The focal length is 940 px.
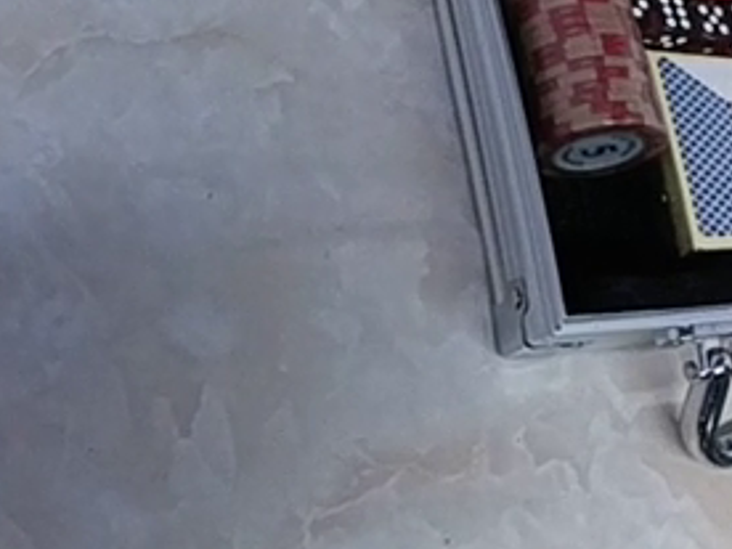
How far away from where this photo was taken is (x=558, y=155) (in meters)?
0.253

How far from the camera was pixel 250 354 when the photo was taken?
0.235 m

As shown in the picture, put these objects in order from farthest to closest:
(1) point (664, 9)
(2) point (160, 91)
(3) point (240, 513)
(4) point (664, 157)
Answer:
(1) point (664, 9) → (4) point (664, 157) → (2) point (160, 91) → (3) point (240, 513)

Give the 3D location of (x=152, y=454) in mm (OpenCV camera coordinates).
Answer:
(-51, 44, 220)

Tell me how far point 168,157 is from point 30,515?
3.89 inches

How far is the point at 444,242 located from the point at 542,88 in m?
0.050

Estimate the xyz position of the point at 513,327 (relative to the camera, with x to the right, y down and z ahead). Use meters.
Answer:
(0.039, 0.014, 0.247)

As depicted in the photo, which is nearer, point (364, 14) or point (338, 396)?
point (338, 396)

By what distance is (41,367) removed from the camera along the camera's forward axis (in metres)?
0.217

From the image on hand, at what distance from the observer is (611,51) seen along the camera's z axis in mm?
243

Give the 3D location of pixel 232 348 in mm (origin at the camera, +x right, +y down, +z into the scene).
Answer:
(-34, 19, 234)

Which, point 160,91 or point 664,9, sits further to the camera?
point 664,9

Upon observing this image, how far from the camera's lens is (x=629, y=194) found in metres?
0.267

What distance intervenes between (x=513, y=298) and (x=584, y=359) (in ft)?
0.114

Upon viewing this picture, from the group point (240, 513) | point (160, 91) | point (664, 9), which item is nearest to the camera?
point (240, 513)

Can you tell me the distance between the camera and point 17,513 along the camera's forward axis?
8.11 inches

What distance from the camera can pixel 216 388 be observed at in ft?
0.753

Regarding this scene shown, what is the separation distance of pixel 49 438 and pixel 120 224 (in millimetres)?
58

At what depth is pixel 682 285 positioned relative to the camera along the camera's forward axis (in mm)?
244

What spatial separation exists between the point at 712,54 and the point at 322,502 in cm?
19.3

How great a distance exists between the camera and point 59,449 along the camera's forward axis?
213mm

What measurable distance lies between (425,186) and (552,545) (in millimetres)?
105
